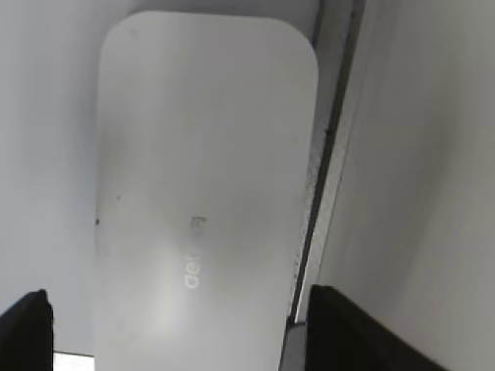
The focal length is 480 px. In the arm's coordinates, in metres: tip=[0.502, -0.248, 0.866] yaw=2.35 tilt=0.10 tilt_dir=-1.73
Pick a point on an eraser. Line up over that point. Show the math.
Eraser: at (204, 207)
Going straight down, the gripper lands at: (182, 254)
Gap right in the image ≈ 0.007 m
Gap up in the image ≈ 0.016 m
Image right, in the arm's axes = (cos(yaw), sin(yaw)) = (cos(2.35), sin(2.35)) = (-0.703, 0.711)
Image up, in the arm's axes = (-sin(yaw), cos(yaw)) = (-0.711, -0.703)
Move = gap right · image right + gap up · image up = 0.007 · (-0.703, 0.711) + 0.016 · (-0.711, -0.703) = (-0.016, -0.006) m
Goal = tip + move = (0.502, -0.248) + (-0.016, -0.006) = (0.486, -0.254) m
Length of the move = √((-0.016)² + (-0.006)²) = 0.017 m
Lined up to begin with (within 0.02 m)? 0.017 < 0.02, so yes
